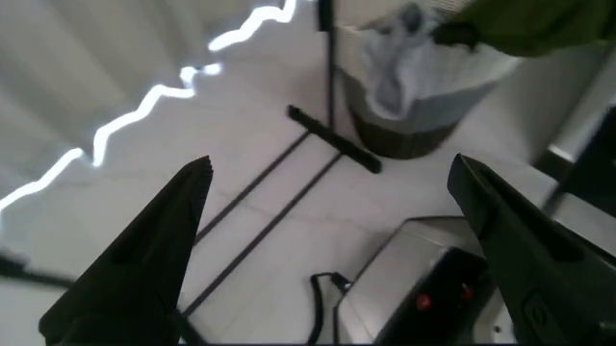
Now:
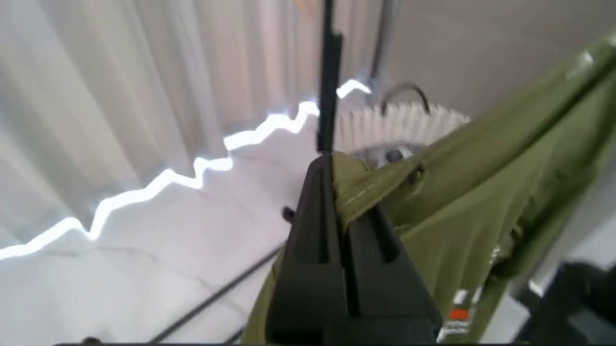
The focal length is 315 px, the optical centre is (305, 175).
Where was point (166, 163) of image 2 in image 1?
[153, 78]
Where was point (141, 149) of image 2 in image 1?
[120, 64]
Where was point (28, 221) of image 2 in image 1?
[27, 157]
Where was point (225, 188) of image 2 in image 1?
[221, 96]
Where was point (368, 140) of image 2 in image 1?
[371, 13]
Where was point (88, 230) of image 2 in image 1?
[91, 158]
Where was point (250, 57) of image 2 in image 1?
out of view
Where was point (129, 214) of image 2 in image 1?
[128, 137]
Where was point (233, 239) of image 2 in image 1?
[240, 146]
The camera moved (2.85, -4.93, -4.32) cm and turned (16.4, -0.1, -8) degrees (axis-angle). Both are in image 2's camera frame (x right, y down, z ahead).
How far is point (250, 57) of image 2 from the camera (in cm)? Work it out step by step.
In image 1: out of view, so can't triangulate
Depth: about 127.2 cm
